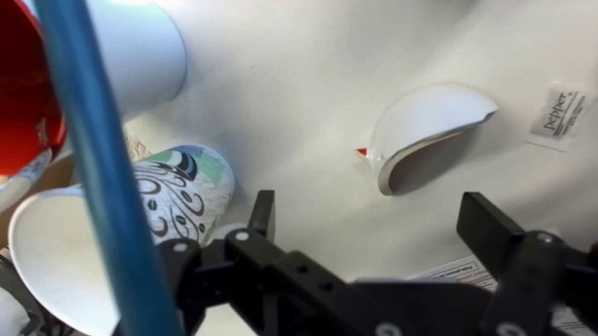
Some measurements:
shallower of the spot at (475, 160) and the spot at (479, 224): the spot at (479, 224)
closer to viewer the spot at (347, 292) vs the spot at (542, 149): the spot at (347, 292)
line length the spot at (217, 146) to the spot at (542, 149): 219 mm
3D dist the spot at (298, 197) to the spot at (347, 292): 181 mm
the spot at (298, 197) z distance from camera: 262 mm
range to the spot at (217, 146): 257 mm
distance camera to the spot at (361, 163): 244 mm
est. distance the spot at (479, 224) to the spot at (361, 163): 110 mm
